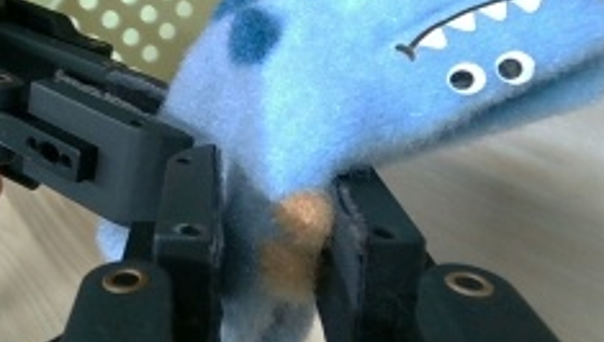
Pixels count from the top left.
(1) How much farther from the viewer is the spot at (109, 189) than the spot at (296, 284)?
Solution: 30 mm.
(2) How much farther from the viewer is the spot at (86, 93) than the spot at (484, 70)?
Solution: 34 mm.
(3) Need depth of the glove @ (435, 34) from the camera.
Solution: 89 mm.
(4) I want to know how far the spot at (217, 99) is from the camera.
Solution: 104 mm.
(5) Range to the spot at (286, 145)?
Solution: 86 mm.
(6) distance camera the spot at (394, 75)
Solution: 89 mm.
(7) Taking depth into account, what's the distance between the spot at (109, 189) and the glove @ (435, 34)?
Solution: 73 mm.
